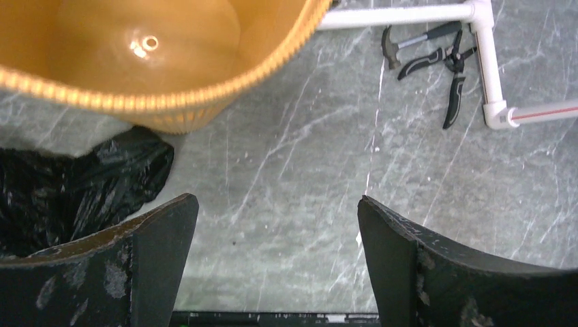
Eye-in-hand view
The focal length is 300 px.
Q: How far is pixel (171,44) from me, looking through this camera in inches?
A: Maybe 15 inches.
Q: Hey, which is nearer the camera, pixel (562,146) or pixel (119,199)?
A: That would be pixel (119,199).
Q: Is pixel (144,302) further away from the camera than pixel (346,28)? (yes/no)
A: No.
Q: Give the depth of pixel (26,193) relative to the camera. (Unit: inches)
A: Around 11 inches.
Q: Quick one: depth of pixel (516,250) in inches?
A: Close to 22 inches.
